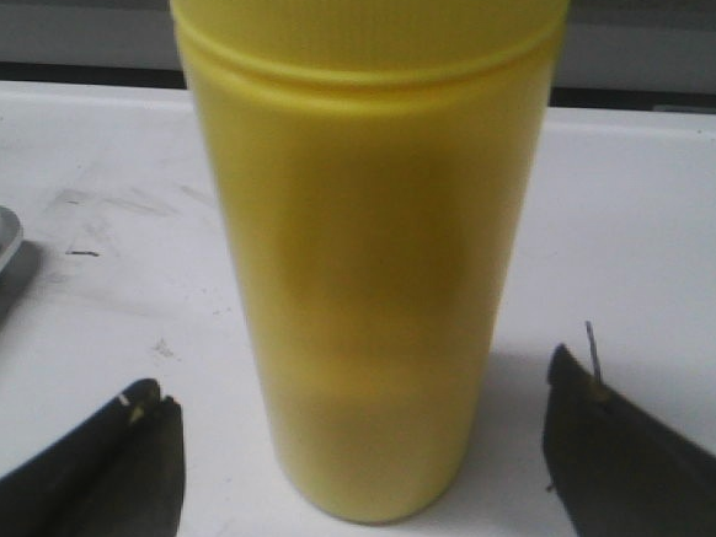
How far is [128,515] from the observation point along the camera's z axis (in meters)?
0.093

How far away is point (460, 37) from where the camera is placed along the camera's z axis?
0.079 metres

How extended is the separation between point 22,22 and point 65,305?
0.631ft

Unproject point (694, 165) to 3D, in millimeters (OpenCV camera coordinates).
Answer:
(162, -50, 296)

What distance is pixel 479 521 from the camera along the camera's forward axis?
0.180 m

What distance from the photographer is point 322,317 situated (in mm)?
117

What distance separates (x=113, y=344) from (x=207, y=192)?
91mm

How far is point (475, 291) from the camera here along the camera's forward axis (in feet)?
0.406

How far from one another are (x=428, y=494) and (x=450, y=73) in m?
0.133

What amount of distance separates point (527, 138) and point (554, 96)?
0.839ft

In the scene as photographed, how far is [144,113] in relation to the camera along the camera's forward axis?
0.334m

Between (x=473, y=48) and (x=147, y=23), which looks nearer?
(x=473, y=48)

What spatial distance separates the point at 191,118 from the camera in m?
0.331

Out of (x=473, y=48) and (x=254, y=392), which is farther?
(x=254, y=392)

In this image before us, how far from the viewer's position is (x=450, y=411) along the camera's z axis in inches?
6.11

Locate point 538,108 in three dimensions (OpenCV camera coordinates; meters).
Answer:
(0.031, -0.028, 0.105)

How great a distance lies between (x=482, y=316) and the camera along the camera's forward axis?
0.444ft

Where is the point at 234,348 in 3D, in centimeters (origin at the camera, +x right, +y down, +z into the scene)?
(-4.6, 2.9, 22.3)

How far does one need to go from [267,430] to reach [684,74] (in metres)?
0.278

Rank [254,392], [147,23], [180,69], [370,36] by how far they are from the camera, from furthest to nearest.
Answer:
[180,69] > [147,23] > [254,392] > [370,36]

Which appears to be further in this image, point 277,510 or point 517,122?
point 277,510

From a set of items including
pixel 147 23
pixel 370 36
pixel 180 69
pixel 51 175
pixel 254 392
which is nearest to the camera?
pixel 370 36

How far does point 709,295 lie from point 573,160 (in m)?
0.093
